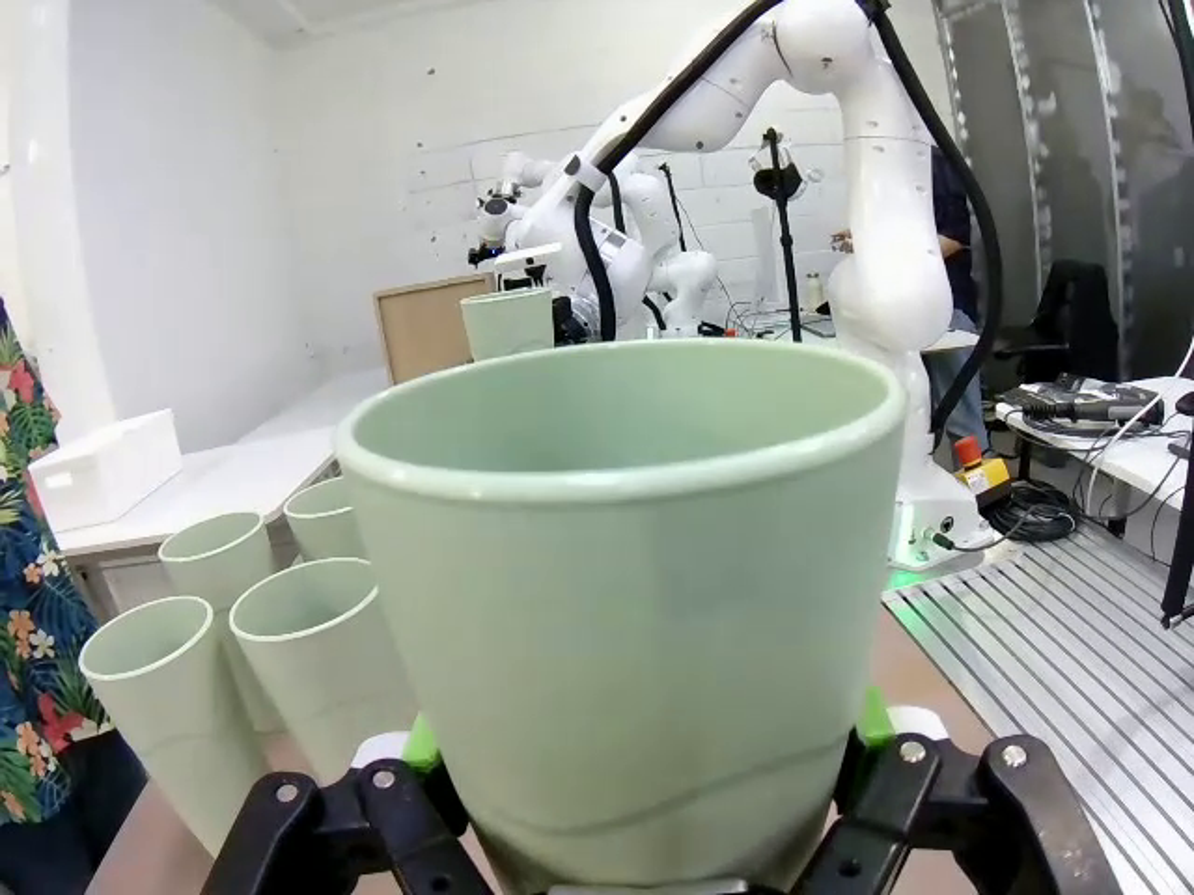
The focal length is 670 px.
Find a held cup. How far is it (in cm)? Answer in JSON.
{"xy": [635, 597], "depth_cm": 6.5}
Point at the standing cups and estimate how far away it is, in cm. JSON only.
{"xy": [178, 716], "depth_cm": 28.6}
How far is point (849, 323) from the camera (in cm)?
77.3
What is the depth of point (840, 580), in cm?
7.3
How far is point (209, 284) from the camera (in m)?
2.193
